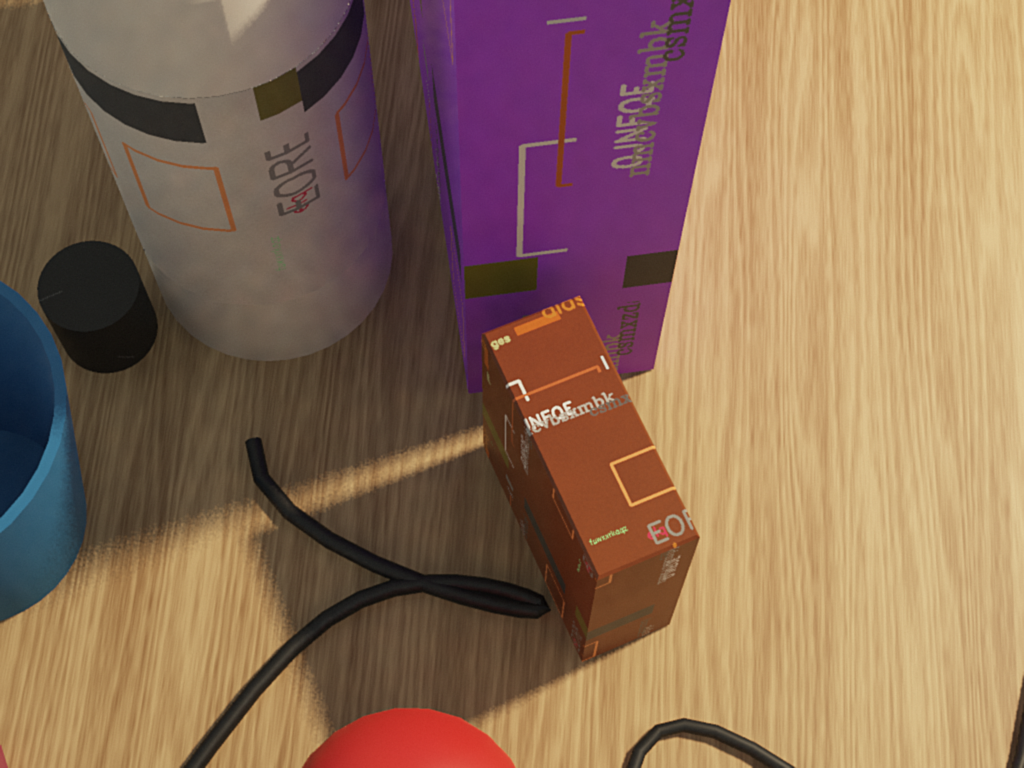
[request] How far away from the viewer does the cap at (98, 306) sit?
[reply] 50.9 cm.
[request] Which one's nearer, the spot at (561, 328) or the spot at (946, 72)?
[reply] The spot at (561, 328).
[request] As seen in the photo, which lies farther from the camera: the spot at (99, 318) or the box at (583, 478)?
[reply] The spot at (99, 318).
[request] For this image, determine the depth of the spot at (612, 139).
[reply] 40.5 cm.
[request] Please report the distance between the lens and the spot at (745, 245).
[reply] 55.5 cm.
